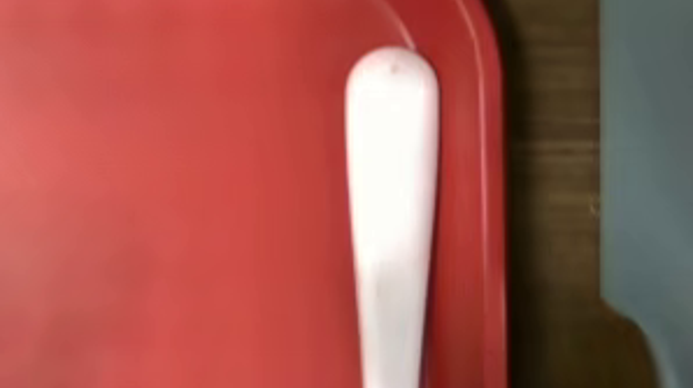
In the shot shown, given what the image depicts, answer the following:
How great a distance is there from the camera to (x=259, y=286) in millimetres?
191

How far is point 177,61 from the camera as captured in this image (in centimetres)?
18.7

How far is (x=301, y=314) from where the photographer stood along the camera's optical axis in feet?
0.63

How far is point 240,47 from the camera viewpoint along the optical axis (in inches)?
7.39

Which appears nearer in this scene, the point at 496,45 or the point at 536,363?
the point at 496,45

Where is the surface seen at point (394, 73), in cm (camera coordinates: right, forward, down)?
(1.1, 18.0, -2.9)

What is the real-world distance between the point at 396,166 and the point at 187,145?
0.05 meters

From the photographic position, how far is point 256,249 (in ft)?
0.62

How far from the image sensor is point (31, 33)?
0.18 meters

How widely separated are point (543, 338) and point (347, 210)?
0.188 ft

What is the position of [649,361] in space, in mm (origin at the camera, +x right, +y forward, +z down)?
(73, 197, 41)

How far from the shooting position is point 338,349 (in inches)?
7.56

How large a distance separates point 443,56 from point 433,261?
0.05 m

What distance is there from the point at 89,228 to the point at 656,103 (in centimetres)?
13.6

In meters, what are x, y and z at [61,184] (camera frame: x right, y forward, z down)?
(-0.074, 0.187, -0.002)

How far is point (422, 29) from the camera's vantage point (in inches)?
7.25

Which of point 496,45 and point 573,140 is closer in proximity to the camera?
point 496,45

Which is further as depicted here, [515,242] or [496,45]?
[515,242]

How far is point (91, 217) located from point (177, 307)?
0.03 metres

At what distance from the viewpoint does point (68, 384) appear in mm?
190

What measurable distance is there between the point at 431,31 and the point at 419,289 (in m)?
0.06
